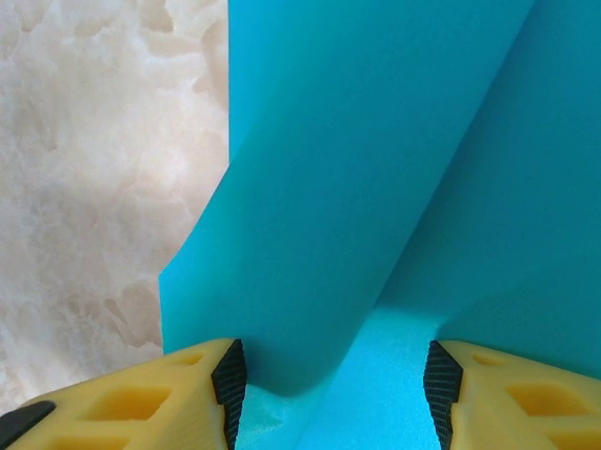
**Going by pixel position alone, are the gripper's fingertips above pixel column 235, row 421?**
yes

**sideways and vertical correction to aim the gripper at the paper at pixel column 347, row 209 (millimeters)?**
2 millimeters right, 34 millimeters up

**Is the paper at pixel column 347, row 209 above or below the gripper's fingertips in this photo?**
above

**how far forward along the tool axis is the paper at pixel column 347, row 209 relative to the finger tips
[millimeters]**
6 millimeters

